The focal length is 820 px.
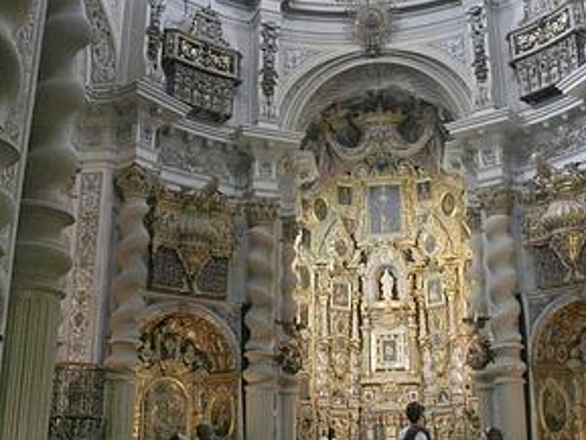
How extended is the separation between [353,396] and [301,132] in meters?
6.48

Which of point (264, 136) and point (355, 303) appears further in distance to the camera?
point (355, 303)

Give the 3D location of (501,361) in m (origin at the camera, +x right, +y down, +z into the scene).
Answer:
(3.89, 2.63, 15.32)

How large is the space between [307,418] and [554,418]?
5715 mm

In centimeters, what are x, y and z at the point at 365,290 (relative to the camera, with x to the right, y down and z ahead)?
(177, 171, 1992)

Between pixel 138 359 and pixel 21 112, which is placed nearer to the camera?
pixel 21 112

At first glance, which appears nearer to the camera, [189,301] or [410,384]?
[189,301]

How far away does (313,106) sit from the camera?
17.7 m

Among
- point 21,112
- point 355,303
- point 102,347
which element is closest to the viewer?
point 21,112

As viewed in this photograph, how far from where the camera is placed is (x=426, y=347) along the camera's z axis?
19.4m

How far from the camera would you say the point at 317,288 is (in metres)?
19.8

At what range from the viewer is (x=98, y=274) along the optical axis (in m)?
14.0

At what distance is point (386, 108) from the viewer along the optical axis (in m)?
19.1

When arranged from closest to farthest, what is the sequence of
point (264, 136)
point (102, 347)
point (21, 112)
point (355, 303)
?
point (21, 112) → point (102, 347) → point (264, 136) → point (355, 303)

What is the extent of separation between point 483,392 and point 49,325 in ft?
35.8

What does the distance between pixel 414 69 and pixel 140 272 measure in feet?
24.4

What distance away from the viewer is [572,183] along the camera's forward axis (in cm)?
1493

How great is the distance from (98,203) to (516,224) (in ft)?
26.0

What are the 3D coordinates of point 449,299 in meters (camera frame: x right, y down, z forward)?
(3.67, 1.85, 19.27)

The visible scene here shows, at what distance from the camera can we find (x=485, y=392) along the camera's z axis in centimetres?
1566

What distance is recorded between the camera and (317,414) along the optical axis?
18.8 metres

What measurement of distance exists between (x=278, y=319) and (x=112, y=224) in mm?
3795

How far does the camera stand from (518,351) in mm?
15211
